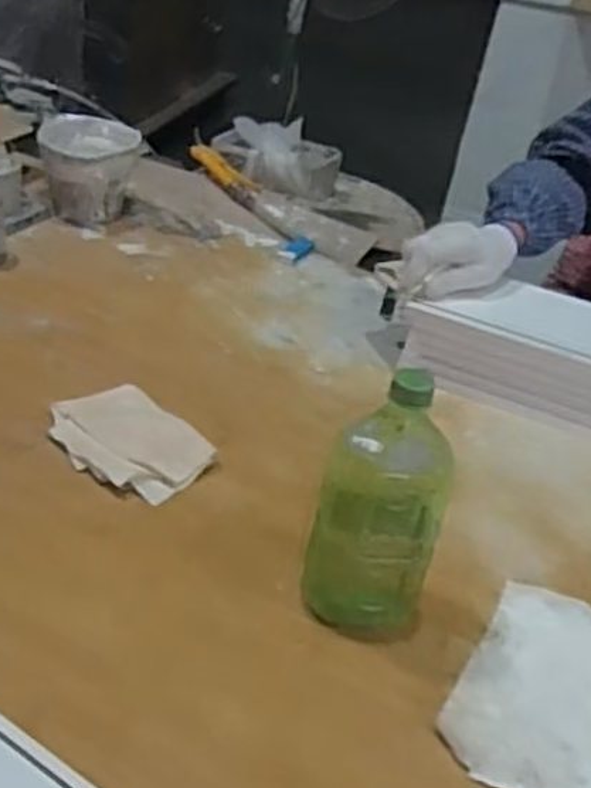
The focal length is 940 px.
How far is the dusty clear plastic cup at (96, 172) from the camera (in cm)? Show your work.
Opposite edges: (89, 115), (89, 230)
Real size ≈ 15.8 cm
Apparent size = 230 - 115 = 115 px
Distance = focal length · real size / apparent size = 940 · 15.8 / 115 = 129.1 cm
